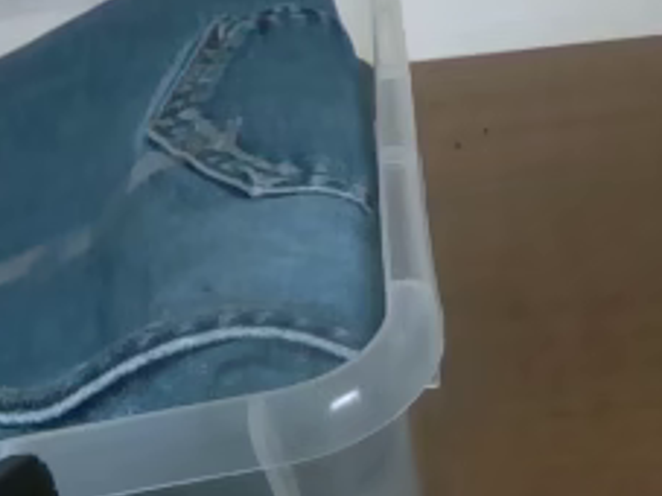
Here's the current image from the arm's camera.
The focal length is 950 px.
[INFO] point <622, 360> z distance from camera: 13.8 inches.
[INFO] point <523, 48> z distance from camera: 23.8 inches.
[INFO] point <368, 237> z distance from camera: 8.9 inches.
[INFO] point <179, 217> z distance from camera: 9.6 inches.
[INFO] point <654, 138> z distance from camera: 18.9 inches.
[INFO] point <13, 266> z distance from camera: 11.5 inches.
